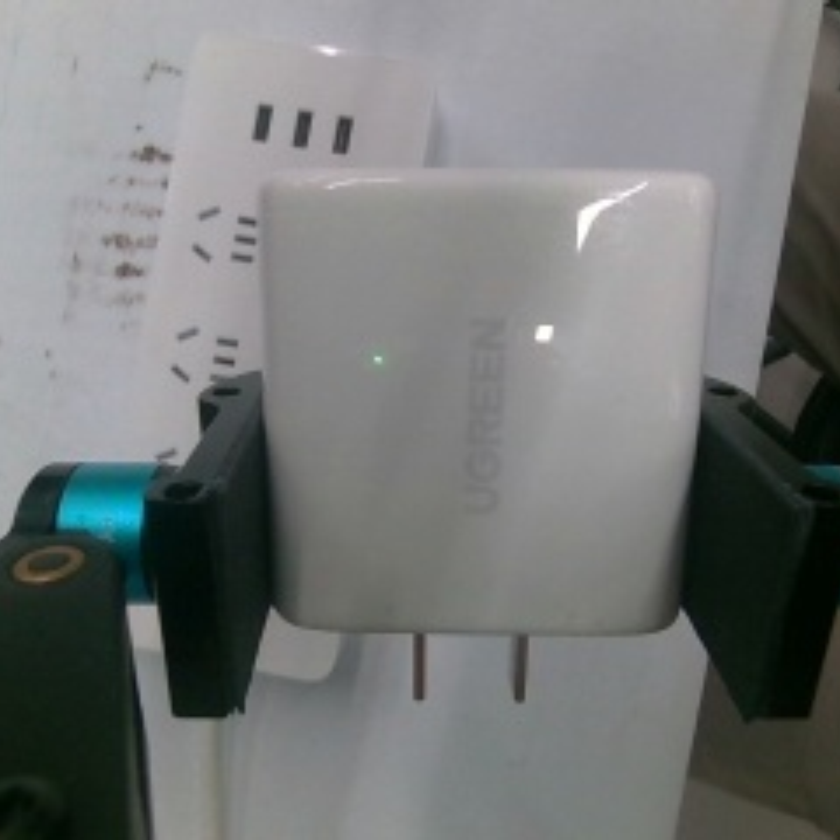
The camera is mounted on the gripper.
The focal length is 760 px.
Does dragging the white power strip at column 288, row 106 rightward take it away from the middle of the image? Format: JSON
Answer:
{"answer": "no"}
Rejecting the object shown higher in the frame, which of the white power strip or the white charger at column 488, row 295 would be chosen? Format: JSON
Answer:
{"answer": "the white charger"}
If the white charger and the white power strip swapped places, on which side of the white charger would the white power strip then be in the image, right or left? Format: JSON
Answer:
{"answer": "right"}
